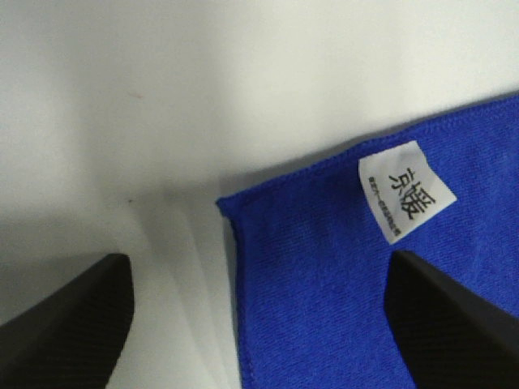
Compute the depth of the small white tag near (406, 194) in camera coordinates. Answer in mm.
146 mm.
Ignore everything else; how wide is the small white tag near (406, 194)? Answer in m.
0.025 m.
